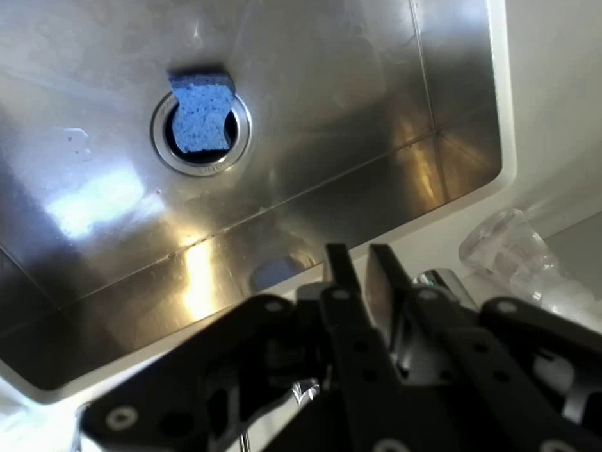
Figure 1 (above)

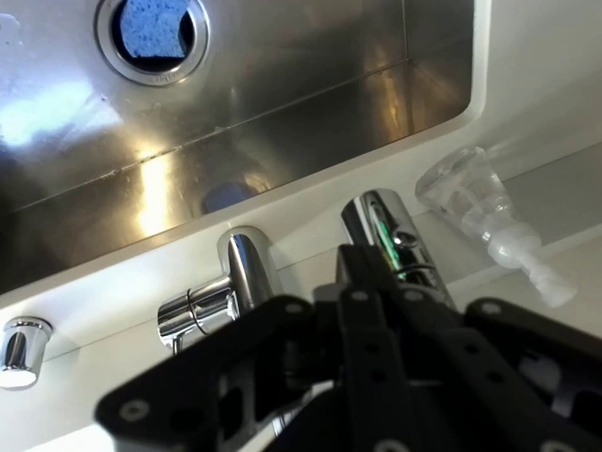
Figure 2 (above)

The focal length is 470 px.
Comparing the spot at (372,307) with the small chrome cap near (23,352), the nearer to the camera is the spot at (372,307).
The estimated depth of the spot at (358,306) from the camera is 12.3 cm.
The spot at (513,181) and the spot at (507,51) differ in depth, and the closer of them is the spot at (507,51).
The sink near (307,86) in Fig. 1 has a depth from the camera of 56.7 cm.
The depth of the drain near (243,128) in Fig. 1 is 57.2 cm.
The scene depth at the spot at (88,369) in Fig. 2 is 50.7 cm.
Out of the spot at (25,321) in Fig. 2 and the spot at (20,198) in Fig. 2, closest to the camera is the spot at (25,321) in Fig. 2.
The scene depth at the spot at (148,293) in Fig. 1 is 61.5 cm.
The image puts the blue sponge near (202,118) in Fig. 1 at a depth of 54.5 cm.
